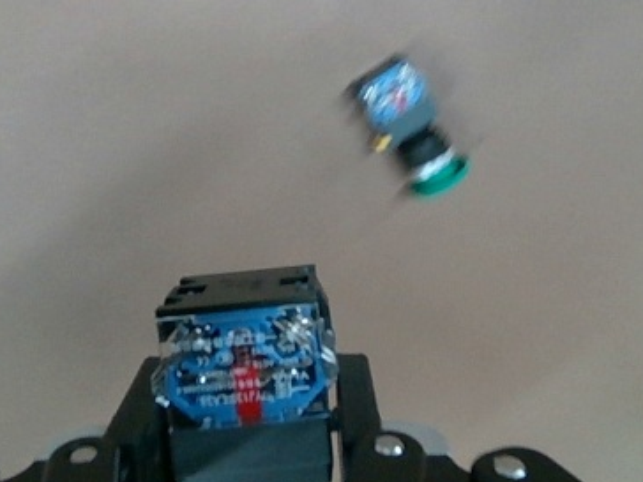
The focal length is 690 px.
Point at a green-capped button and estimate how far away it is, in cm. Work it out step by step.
Pixel: (414, 138)
Endpoints: (373, 67), (440, 192)
Span in the image = sqrt((440 - 373)^2 + (192 - 67)^2) = 142 px
True span ≈ 8.1 cm
Depth = focal length * true span / span in the image = 690 * 8.1 / 142 = 39.4 cm
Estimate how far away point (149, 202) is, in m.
0.407
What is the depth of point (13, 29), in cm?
37.5
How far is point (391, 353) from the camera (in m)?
0.448
